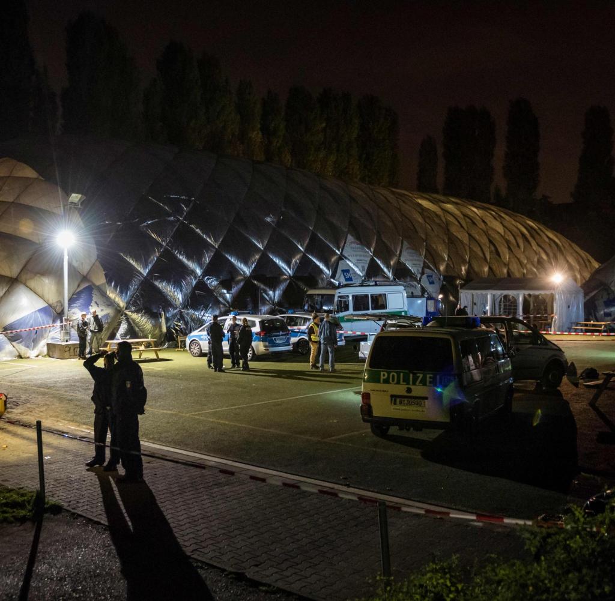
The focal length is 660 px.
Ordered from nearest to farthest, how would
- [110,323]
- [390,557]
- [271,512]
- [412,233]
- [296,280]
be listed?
[390,557]
[271,512]
[110,323]
[296,280]
[412,233]

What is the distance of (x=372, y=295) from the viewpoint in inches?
1144

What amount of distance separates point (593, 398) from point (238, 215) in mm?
21198

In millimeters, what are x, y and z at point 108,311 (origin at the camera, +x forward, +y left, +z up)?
(26094, 7919, -430)

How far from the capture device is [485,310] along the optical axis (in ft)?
123

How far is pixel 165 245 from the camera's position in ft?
93.0

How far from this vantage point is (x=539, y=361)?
1497 centimetres

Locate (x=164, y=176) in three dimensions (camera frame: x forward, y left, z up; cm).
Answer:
(3109, 676, 589)

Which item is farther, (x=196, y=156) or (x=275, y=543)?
(x=196, y=156)

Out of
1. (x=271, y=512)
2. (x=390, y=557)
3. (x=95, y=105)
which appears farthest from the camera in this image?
(x=95, y=105)

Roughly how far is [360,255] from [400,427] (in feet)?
81.0

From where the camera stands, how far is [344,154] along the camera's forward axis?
7106 cm

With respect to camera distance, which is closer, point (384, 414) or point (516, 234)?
point (384, 414)

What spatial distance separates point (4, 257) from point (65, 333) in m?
4.11

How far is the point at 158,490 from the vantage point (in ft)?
24.7

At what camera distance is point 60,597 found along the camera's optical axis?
4836 mm

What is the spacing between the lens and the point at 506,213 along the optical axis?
5191 cm

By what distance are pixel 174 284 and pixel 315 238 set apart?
849 cm

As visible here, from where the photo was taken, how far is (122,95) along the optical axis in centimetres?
5734

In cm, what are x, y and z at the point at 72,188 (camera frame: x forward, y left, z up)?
(2872, 1029, 489)

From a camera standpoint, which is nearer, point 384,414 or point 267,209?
point 384,414

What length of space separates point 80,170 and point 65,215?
3.36 meters

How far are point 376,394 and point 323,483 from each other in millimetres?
2511
